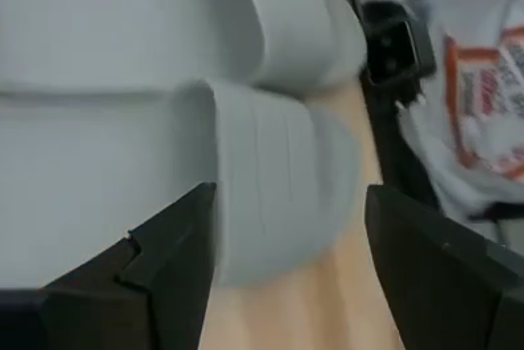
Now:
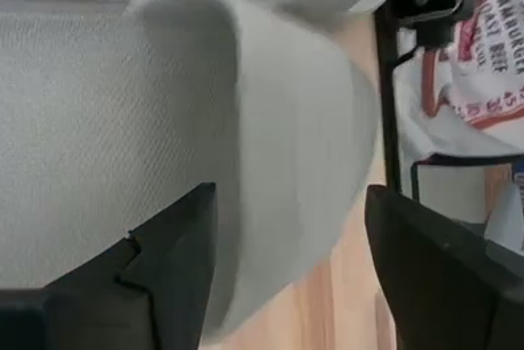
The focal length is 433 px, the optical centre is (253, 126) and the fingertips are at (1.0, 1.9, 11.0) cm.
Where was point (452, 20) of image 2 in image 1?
[416, 80]
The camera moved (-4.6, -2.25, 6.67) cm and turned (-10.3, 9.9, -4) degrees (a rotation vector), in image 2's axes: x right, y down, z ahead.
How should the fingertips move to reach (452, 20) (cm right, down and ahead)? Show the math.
Same point in image 1: (416, 80)
Lens distortion: small
With the camera's turn undone = (416, 80) rotated by (10.3, -9.9, 4) degrees = (344, 12)
Parallax in x = 344 - 452 = -108 px
Pixels from centre = 344 - 253 = 91 px
Depth = (focal length * move right - pixels from centre * move ahead) / parallax = (433 * (-4.6) - 91 * 6.67) / (-108) = (-1991.8 - 606.97) / (-108) = -2598.77 / (-108) = 24.1 cm
Right of the camera: about 11.2 cm
Down from the camera: about -6.0 cm
Offset = (right, down, depth) - fingertips = (11.2, -6.0, 24.1) - (1.0, 1.9, 11.0) = (10.2, -7.9, 13.1) cm
Between the fingers? no
